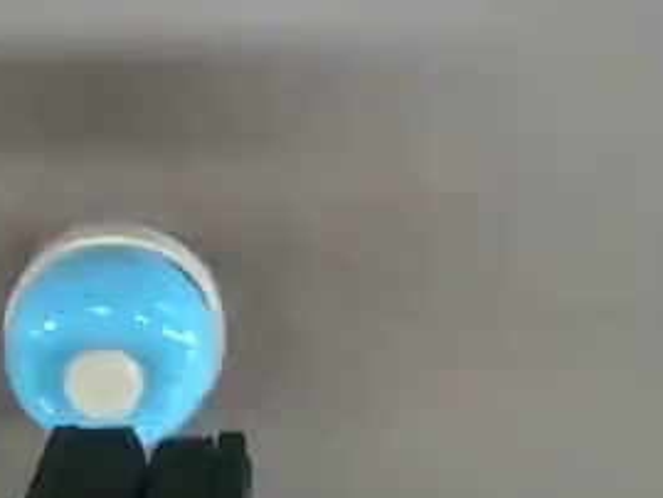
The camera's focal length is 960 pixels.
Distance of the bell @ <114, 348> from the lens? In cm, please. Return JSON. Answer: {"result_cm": 24.6}
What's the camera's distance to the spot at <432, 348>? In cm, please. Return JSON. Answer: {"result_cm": 29.7}
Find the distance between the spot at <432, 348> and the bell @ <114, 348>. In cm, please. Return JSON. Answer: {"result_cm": 10.0}
